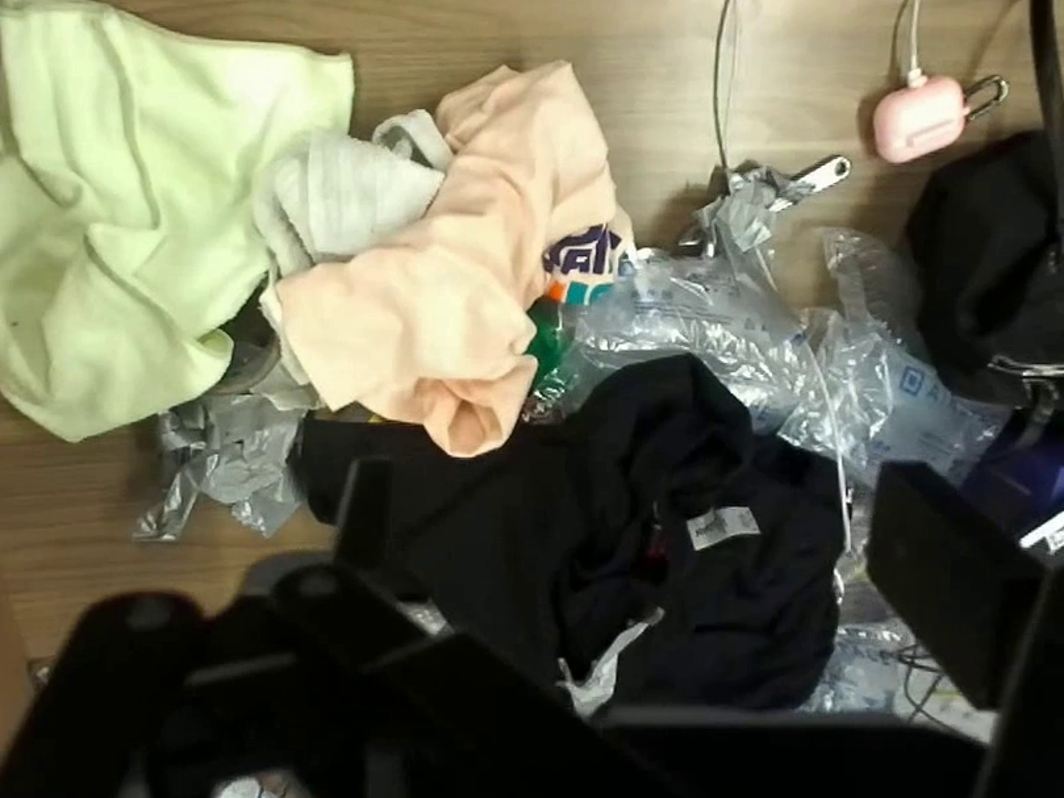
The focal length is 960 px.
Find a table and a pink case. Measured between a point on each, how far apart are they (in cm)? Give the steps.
Table: pixel (99, 543), depth: about 70.1 cm
Pink case: pixel (919, 118), depth: about 70.7 cm
Gap across the image: about 67.4 cm
Depth gap = 70.7 - 70.1 = 0.6 cm
Distance = sqrt(gap across the image^2 + depth gap^2) = sqrt(67.4^2 + 0.6^2) = 67.4 cm
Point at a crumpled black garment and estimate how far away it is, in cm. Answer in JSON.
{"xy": [467, 517], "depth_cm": 64.0}
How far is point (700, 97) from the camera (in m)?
0.69
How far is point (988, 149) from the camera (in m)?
0.73
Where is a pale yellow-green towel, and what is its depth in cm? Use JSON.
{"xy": [125, 203], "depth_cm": 59.9}
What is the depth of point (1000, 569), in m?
0.13
